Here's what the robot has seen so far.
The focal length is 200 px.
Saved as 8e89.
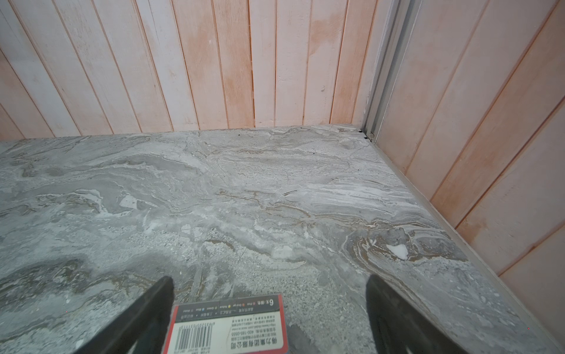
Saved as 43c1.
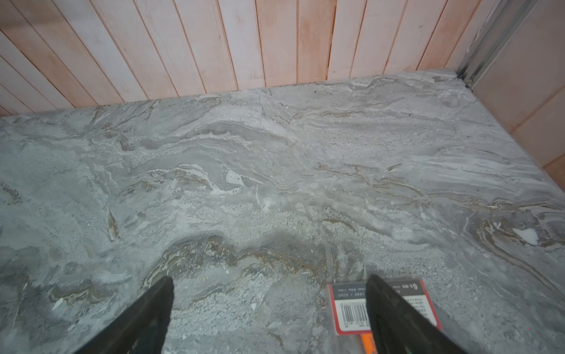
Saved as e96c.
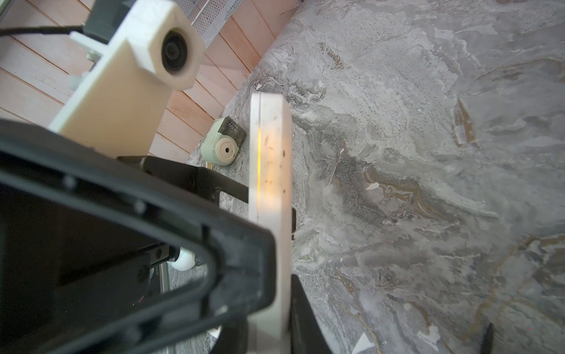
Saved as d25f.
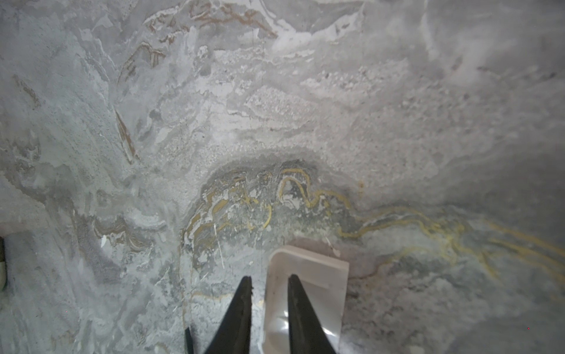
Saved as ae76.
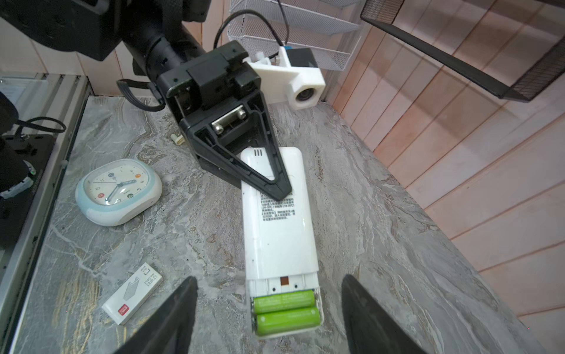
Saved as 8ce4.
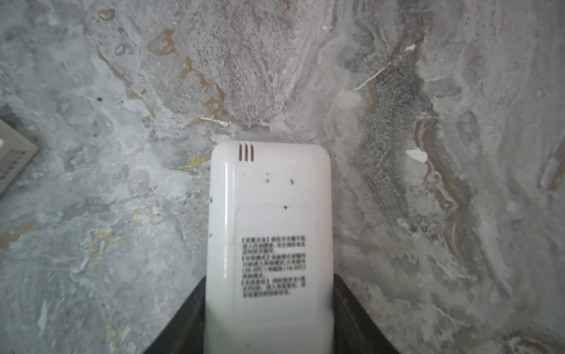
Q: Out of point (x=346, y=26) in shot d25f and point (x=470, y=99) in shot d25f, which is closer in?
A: point (x=470, y=99) in shot d25f
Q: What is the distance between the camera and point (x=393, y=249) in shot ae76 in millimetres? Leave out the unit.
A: 387
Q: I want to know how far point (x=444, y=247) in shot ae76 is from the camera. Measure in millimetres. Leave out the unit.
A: 421
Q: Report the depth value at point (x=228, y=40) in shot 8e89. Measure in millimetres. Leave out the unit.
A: 396
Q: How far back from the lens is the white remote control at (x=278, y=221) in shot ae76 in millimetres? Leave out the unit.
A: 148
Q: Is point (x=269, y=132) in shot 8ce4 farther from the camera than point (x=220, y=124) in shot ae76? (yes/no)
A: No.
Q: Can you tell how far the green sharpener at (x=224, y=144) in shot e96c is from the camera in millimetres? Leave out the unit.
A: 388
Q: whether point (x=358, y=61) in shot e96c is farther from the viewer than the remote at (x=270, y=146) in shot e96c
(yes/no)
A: Yes.
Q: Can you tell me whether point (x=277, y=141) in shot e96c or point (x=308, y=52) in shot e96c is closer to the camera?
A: point (x=277, y=141) in shot e96c
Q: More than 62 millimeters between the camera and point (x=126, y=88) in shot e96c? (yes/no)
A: Yes.
